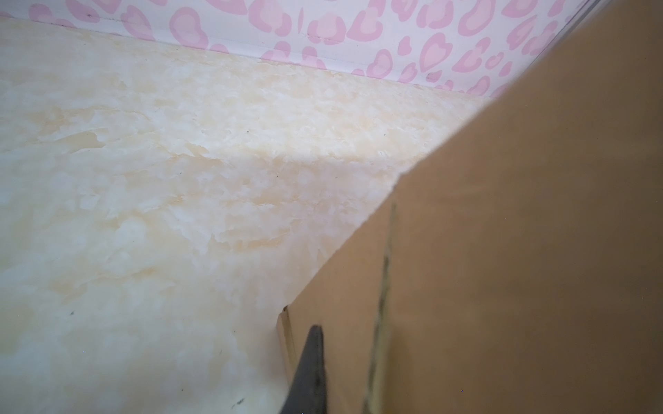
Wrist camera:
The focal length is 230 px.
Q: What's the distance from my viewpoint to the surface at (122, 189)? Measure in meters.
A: The depth is 0.238 m.
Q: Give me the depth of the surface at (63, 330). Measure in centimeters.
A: Maybe 17.2 cm.
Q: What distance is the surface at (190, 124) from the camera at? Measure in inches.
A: The depth is 12.0 in.
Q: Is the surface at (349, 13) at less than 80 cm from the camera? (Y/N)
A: Y
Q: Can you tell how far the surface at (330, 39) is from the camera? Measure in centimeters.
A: 45.8 cm from the camera.
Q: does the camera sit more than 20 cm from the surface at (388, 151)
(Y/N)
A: Y
